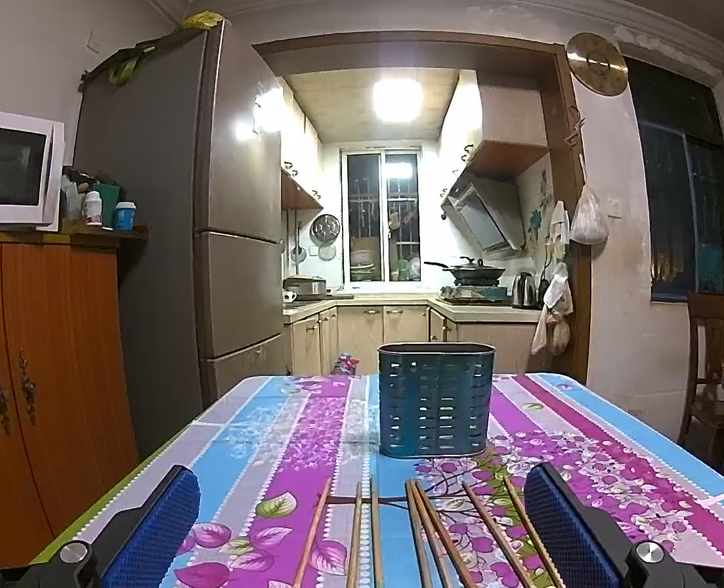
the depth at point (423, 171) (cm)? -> 387.5cm
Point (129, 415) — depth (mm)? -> 974mm
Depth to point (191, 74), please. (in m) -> 1.025m
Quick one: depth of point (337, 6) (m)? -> 1.631m
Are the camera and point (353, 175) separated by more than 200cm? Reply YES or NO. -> YES
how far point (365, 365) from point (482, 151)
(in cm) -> 205.1cm
